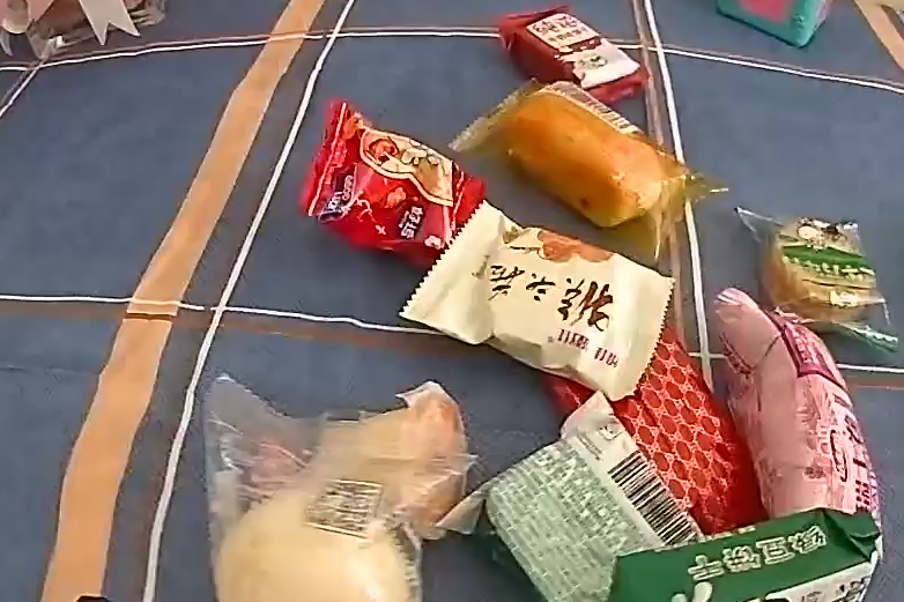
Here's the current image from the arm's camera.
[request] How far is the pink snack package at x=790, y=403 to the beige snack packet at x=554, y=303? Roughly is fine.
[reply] Around 9 centimeters
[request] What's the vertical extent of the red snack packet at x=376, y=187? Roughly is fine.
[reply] Around 5 centimeters
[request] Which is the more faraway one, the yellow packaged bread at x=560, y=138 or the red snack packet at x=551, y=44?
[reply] The red snack packet
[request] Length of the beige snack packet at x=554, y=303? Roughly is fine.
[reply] Around 9 centimeters
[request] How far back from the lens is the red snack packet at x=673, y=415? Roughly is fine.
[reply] Around 25 centimeters
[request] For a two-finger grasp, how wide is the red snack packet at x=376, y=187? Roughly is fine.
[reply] Around 6 centimeters
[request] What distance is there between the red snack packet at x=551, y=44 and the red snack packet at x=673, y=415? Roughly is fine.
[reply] Around 23 centimeters
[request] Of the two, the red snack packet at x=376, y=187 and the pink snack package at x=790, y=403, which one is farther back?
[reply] The red snack packet
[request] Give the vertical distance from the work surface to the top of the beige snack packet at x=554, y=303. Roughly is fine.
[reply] Around 3 centimeters
